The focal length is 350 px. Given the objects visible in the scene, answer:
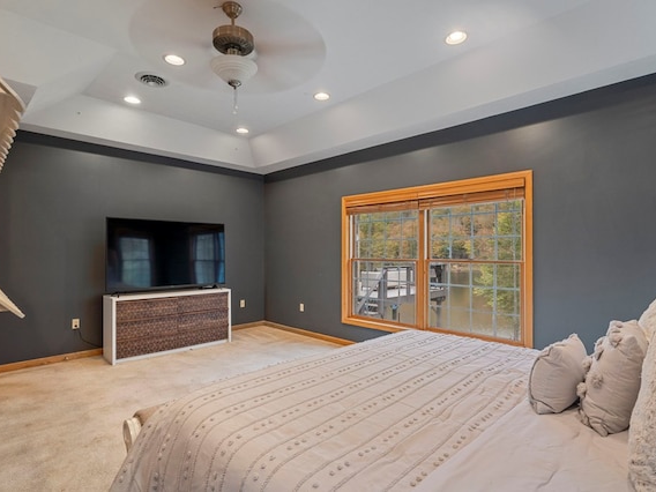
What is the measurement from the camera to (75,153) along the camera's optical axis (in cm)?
424

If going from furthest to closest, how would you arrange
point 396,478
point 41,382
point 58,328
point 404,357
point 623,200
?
1. point 58,328
2. point 41,382
3. point 623,200
4. point 404,357
5. point 396,478

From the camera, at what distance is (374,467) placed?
3.26ft

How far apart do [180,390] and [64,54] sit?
3.03m

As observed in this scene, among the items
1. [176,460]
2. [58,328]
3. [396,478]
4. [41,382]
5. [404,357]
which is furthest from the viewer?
[58,328]

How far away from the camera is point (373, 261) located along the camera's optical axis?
472 cm

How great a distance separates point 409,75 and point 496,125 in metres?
1.00

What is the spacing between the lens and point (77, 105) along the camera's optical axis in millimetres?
3874

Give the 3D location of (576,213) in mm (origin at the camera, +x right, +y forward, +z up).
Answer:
(2151, 3099, 285)

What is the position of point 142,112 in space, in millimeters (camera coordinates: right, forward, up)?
(-2291, 4337, 1648)

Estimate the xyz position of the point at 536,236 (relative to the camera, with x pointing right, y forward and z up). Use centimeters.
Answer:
(194, 333, 9)

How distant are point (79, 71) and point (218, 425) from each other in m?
3.31

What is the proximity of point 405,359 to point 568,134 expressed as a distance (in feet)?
8.50

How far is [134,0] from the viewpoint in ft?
7.79

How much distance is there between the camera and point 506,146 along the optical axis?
3.48 m

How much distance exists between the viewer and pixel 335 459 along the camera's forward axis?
102cm

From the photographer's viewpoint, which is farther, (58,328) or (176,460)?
(58,328)

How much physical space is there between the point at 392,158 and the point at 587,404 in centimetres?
354

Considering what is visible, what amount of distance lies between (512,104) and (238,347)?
13.8ft

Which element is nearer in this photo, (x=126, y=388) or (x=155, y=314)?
(x=126, y=388)

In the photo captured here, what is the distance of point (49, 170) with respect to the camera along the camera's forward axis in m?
4.07

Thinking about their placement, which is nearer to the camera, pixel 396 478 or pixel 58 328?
pixel 396 478

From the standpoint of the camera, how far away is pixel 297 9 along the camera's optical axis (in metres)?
2.48
